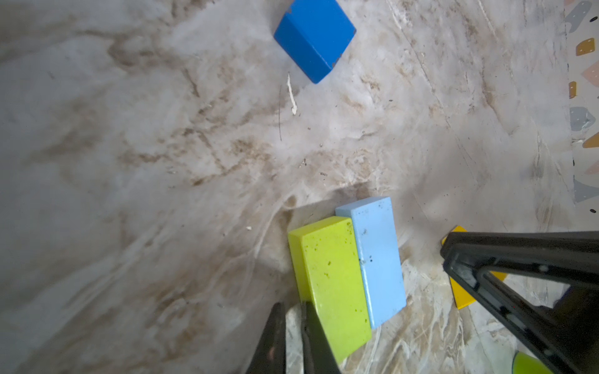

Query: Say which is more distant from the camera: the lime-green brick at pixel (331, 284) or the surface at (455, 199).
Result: The surface at (455, 199)
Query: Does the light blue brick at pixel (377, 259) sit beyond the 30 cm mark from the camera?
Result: No
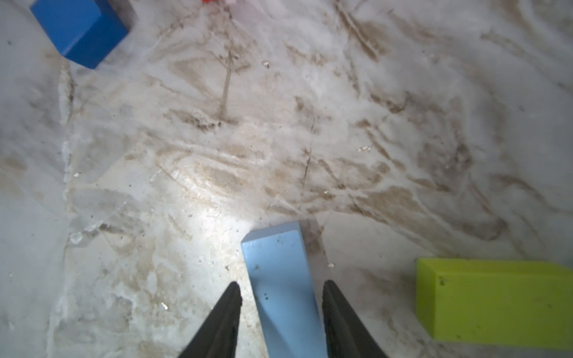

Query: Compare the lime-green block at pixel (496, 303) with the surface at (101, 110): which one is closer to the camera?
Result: The lime-green block at pixel (496, 303)
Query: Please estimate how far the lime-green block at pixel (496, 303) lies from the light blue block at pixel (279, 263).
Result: 9.5 cm
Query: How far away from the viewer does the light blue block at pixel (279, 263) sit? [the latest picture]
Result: 9.4 cm
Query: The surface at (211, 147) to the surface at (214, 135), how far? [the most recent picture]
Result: 0.7 cm
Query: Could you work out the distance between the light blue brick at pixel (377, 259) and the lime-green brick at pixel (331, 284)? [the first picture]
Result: 3.1 cm
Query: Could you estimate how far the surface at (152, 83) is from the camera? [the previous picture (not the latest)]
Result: 8.0 cm
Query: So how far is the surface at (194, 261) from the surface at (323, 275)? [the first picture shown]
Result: 5.5 cm
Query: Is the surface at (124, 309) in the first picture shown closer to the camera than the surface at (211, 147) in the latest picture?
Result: Yes
